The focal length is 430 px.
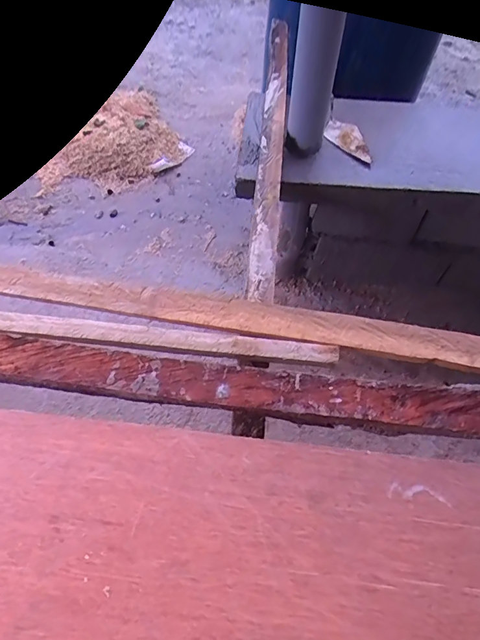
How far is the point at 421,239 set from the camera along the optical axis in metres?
1.156

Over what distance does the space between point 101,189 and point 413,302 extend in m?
1.219

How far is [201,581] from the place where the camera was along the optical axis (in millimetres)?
490

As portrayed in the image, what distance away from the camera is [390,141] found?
98.8 cm

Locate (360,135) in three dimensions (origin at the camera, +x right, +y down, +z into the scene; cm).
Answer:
(28.7, -44.0, 102.9)

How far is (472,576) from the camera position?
0.497 m

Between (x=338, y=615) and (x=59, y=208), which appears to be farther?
(x=59, y=208)

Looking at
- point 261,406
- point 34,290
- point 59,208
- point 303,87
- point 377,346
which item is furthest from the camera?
point 59,208

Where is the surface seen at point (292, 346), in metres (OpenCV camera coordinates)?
(0.081, 0.042, 0.673)

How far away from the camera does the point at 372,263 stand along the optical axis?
1301 mm

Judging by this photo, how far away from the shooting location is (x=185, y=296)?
2.402 feet

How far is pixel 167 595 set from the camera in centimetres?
48.0

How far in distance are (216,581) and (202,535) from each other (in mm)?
51

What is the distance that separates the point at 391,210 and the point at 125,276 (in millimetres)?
850

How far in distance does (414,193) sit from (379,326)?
42.4 centimetres

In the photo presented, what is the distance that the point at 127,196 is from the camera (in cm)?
165.8

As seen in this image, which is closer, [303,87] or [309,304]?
[303,87]

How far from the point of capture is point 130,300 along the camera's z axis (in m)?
0.734

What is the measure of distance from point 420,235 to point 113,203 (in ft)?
3.622

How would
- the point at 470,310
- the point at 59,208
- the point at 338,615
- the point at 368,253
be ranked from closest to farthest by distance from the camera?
the point at 338,615, the point at 368,253, the point at 470,310, the point at 59,208

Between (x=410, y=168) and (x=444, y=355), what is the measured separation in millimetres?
500

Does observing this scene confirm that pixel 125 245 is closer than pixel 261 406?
No

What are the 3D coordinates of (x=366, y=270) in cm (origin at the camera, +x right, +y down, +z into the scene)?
(39.0, -15.1, 133.5)
